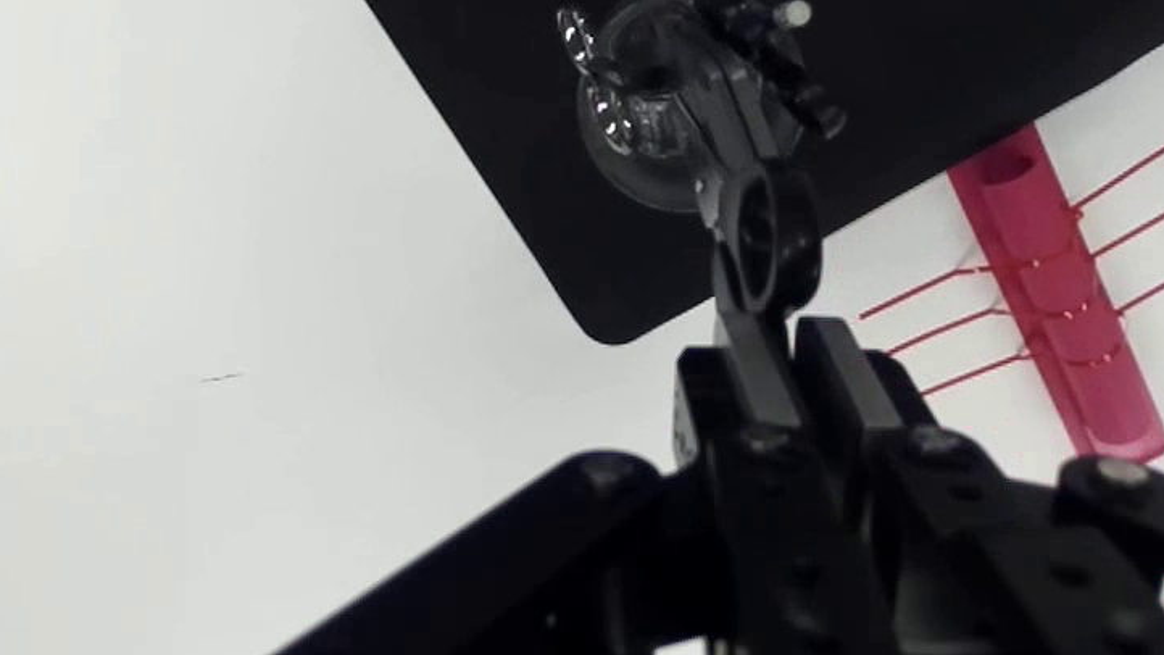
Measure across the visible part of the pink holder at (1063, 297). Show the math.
Actual span ≈ 4.4 cm
Edges: (1016, 325), (1105, 286)
Span in pixels = √((1105 - 1016)² + (325 - 286)²) = 97 px
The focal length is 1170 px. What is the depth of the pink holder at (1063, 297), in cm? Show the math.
Distance from the camera = focal length × actual span / span in pixels = 1170 × 4.4 / 97 = 53.1 cm
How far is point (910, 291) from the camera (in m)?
0.562
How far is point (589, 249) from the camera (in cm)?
54.9
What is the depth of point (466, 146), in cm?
53.1
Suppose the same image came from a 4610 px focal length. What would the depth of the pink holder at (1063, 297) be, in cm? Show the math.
Distance from the camera = focal length × actual span / span in pixels = 4610 × 4.4 / 97 = 209.1 cm
